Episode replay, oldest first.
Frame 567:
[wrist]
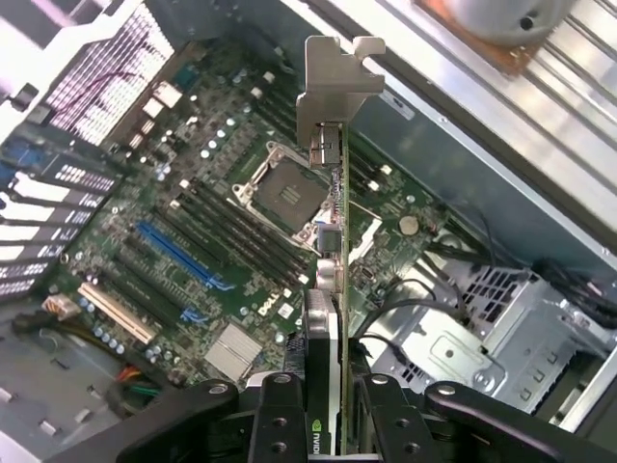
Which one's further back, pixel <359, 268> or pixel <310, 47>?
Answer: pixel <359, 268>
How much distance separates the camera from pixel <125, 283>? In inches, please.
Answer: 15.0 inches
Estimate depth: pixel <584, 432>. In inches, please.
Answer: 9.6 inches
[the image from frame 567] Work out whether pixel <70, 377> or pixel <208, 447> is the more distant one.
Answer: pixel <70, 377>
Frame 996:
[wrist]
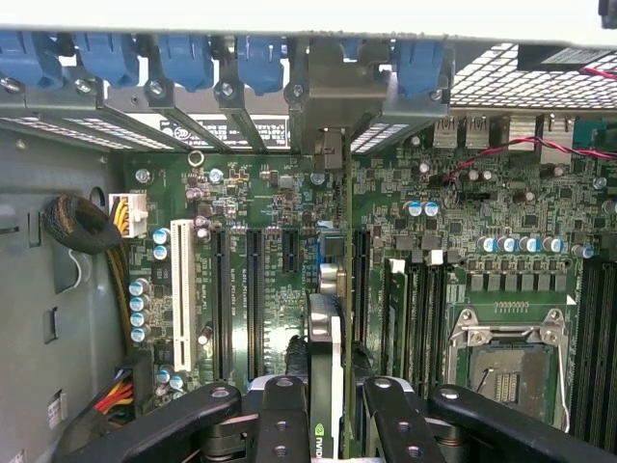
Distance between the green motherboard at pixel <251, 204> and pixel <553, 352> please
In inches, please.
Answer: 8.2 inches
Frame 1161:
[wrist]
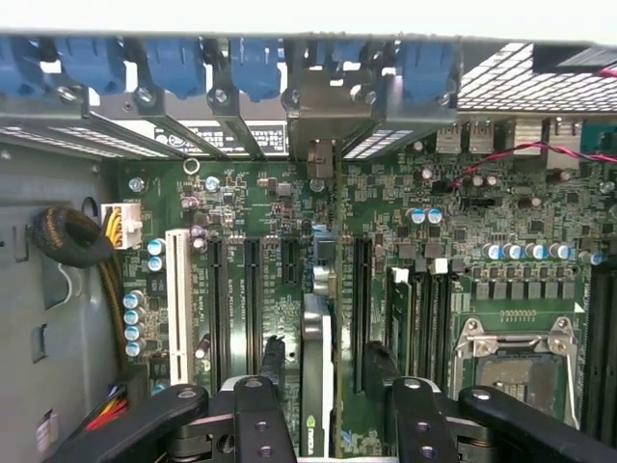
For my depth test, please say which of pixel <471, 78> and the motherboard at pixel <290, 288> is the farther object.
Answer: the motherboard at pixel <290, 288>
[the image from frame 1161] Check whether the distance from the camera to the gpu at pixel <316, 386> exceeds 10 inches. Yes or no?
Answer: no
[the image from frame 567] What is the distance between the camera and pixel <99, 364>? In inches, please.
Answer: 13.9 inches
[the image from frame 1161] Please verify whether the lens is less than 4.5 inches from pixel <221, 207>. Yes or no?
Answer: no
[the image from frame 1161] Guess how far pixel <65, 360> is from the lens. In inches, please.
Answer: 6.8 inches
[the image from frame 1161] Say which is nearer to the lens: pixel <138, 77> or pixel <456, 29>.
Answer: pixel <456, 29>
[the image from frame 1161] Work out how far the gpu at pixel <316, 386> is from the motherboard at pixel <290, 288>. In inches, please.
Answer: 3.1 inches
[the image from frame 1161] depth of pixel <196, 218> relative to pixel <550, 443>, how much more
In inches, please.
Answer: 5.3 inches
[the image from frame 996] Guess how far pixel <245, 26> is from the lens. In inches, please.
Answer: 2.7 inches
